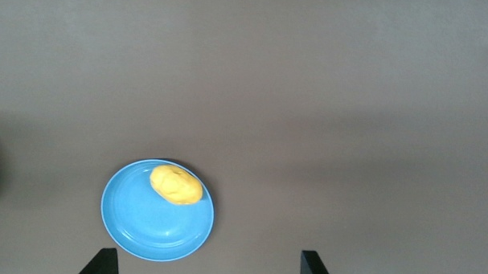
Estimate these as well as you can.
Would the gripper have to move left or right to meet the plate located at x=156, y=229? left
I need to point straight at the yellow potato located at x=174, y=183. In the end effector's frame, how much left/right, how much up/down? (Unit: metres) 0.078 left; 0.041 down
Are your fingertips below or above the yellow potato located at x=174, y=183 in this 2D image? below
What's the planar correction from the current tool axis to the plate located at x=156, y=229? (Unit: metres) 0.126 left; 0.144 down
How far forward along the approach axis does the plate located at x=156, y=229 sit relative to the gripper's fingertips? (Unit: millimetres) 396
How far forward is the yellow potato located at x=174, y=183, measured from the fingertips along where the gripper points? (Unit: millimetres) 331
